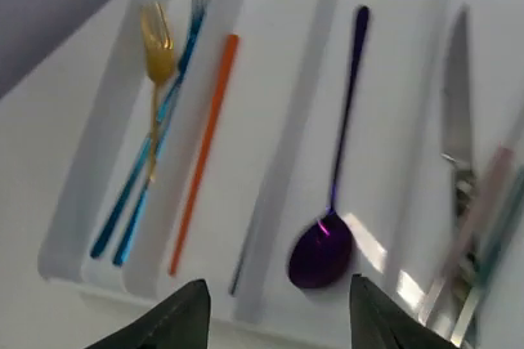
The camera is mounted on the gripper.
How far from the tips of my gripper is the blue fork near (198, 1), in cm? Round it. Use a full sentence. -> The gap from the gripper tips to the blue fork near (198, 1) is around 31 centimeters.
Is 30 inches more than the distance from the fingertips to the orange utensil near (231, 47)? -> Yes
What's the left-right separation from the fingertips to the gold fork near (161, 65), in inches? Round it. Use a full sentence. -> The lateral shift required before the jaws line up with the gold fork near (161, 65) is 4 inches to the left.
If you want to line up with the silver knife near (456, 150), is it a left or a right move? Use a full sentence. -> To grasp the silver knife near (456, 150), the jaws have to slide right.
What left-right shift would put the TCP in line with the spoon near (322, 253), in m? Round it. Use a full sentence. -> The side offset from the fingertips to the spoon near (322, 253) works out to 0.02 meters to the right.
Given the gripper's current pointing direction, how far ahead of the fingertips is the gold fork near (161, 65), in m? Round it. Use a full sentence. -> Measured along the approach axis, the fingertips are short of the gold fork near (161, 65) by 0.25 meters.
